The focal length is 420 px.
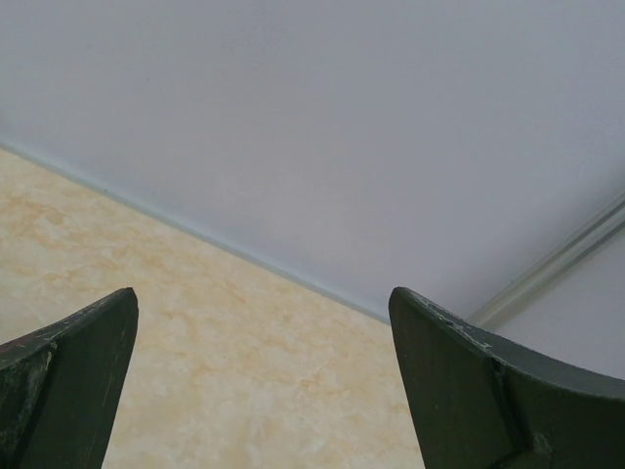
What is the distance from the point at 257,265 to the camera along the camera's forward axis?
2.298ft

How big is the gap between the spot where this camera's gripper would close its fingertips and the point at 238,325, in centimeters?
45.4

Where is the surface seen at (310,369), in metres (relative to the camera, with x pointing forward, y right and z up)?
(0.592, -0.005, -0.189)

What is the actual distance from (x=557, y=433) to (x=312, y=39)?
0.523 meters

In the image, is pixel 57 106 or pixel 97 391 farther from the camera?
pixel 57 106

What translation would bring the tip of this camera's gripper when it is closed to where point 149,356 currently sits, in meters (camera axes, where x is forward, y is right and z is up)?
(0.333, -0.175, -0.122)

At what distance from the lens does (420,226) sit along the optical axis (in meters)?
0.668

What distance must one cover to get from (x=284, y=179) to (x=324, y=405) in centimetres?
32.2

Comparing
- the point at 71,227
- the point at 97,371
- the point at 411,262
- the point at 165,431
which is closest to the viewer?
the point at 97,371

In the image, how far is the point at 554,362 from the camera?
0.086 meters

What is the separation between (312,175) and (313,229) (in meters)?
0.097

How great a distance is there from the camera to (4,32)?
518 millimetres

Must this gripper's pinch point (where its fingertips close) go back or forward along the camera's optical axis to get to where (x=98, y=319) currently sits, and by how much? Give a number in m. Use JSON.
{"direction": "back", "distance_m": 0.040}

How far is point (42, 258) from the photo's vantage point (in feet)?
1.618

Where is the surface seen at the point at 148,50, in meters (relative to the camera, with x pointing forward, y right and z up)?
(0.527, -0.211, 0.238)

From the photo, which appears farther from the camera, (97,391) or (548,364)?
(97,391)

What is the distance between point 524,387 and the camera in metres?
0.074

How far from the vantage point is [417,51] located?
518 mm

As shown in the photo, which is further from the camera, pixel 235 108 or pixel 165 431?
pixel 235 108

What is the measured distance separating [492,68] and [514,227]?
0.806 feet

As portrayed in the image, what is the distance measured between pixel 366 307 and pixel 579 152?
0.391m

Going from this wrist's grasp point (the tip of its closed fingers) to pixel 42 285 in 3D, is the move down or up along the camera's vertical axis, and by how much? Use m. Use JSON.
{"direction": "down", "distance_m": 0.039}

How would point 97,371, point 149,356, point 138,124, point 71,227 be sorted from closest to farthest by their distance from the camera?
point 97,371 → point 149,356 → point 71,227 → point 138,124

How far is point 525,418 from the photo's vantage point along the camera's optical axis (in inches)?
2.89

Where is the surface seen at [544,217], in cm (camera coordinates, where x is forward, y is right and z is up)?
(64.8, 33.8, 2.5)

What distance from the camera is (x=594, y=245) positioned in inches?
25.10

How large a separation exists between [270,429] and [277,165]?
35.4 centimetres
